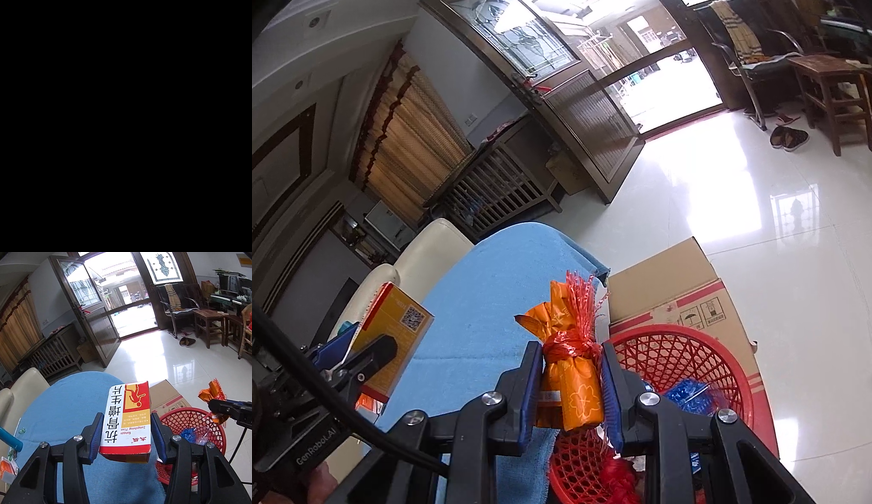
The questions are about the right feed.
Operator: Which is at less depth: the basket at [740, 388] or the cardboard box at [670, 286]?
Robot: the basket
Operator: Determine whether the orange wrapped packet at [572, 378] or the point at [400, 210] is closer to the camera.
Robot: the orange wrapped packet at [572, 378]
Operator: Can you tell how much farther the camera is from the point at [391, 256] than from the point at [413, 105]?
Robot: 1.77 meters
Operator: How far back from the lens is the point at [645, 264]?
Robot: 0.54 meters
Operator: Does the point at [549, 338] appear closer to the camera than the point at [473, 175] in this picture?
Robot: yes
